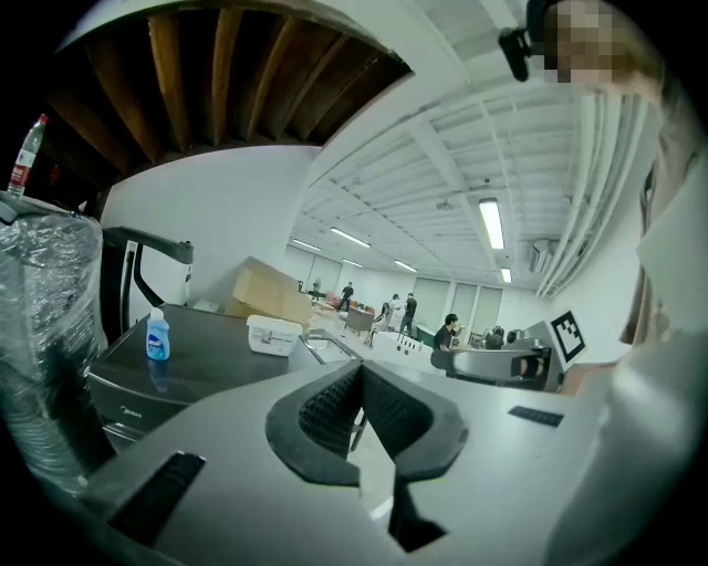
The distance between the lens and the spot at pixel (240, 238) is 133.1 centimetres.
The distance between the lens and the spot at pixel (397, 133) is 127.0 centimetres.
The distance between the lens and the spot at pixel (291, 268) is 537.5 centimetres.
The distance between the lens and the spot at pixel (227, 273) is 130.4 centimetres.
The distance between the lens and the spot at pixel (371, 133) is 112.3 centimetres.
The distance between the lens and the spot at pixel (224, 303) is 132.5 centimetres.
